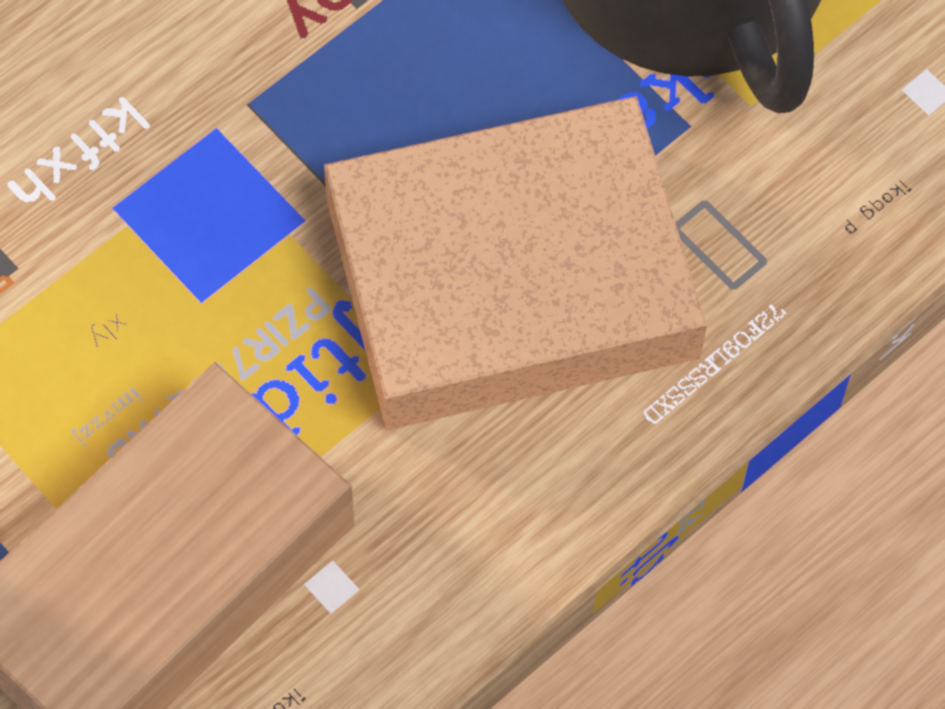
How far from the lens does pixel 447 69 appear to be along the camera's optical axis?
2.987 ft

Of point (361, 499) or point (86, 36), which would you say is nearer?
point (361, 499)

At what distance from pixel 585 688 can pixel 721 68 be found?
0.90 m

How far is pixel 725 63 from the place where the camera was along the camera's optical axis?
2.969ft

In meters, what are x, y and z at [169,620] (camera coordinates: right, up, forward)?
(-0.078, -0.069, 0.810)

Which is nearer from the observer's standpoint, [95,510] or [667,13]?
[95,510]

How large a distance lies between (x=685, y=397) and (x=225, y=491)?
5.29 inches

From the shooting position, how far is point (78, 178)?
89.5 cm

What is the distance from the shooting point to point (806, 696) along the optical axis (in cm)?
176.1

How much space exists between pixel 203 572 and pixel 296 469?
0.04 metres

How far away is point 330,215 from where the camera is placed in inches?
35.10

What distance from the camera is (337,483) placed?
825 mm

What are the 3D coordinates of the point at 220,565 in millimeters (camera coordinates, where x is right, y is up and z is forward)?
(-66, -55, 816)

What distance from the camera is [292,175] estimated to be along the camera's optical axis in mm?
896

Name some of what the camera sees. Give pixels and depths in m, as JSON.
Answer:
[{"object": "box", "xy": [513, 262], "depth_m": 0.859}]

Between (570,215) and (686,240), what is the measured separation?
0.138 ft

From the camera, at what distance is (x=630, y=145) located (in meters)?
0.87

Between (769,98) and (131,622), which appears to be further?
(769,98)
